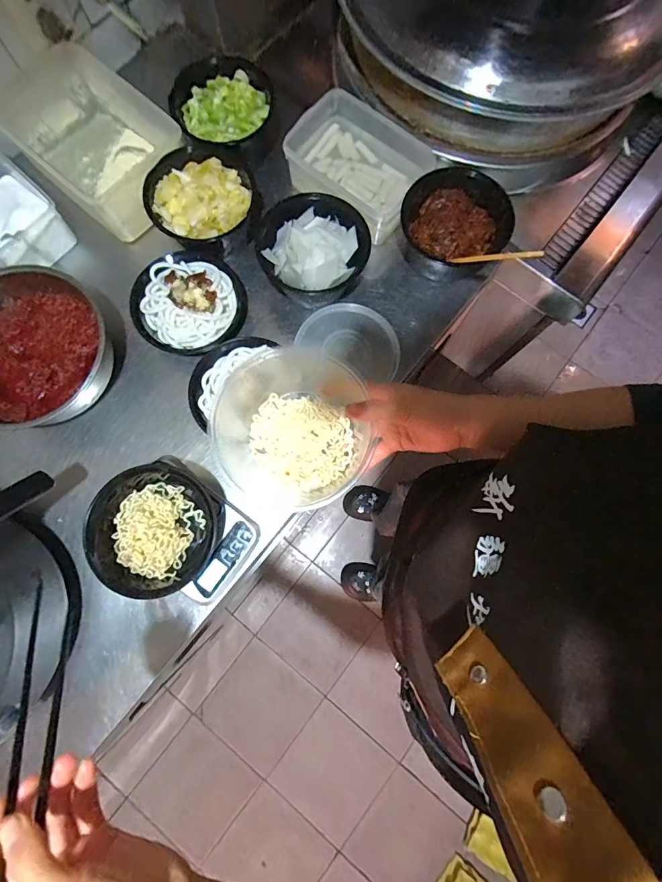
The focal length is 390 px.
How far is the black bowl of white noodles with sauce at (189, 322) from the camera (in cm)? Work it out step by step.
Opposite edges: (129, 304), (248, 304)
Actual size ≈ 19.0 cm
Size in pixels = 248 − 129 = 119 px
Distance from the camera = focal length × actual size ÷ size in pixels = 390 × 19.0 ÷ 119 = 62.3 cm
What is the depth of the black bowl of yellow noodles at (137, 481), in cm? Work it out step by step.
Opposite edges: (83, 531), (223, 531)
Actual size ≈ 19.8 cm
Size in pixels = 223 − 83 = 140 px
Distance from the camera = focal length × actual size ÷ size in pixels = 390 × 19.8 ÷ 140 = 55.2 cm
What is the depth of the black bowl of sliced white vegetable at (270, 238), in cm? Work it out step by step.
Opposite edges: (254, 250), (371, 250)
Actual size ≈ 18.9 cm
Size in pixels = 371 − 254 = 117 px
Distance from the camera = focal length × actual size ÷ size in pixels = 390 × 18.9 ÷ 117 = 63.0 cm
